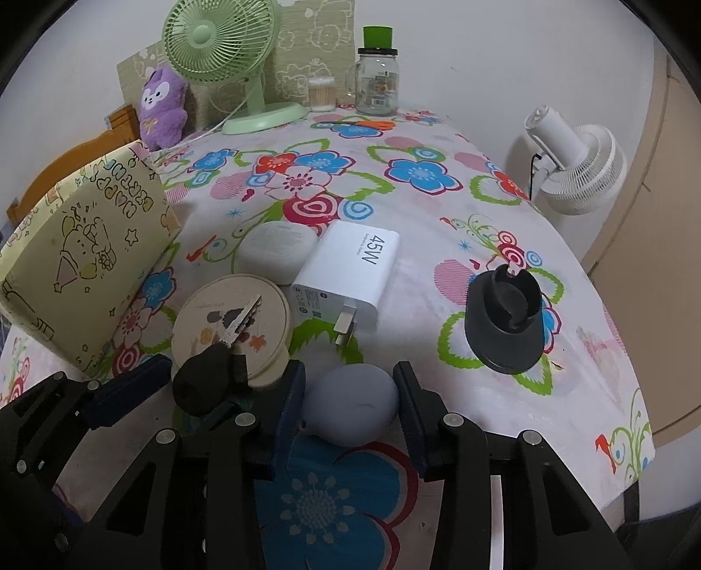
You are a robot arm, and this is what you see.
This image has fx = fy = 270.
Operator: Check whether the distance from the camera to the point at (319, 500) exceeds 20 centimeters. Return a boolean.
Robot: False
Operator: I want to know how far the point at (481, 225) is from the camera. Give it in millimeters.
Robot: 200 millimeters
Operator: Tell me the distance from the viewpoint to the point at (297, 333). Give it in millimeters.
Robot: 144 millimeters
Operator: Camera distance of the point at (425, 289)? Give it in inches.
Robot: 6.3 inches
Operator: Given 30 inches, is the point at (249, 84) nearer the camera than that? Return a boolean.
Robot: True
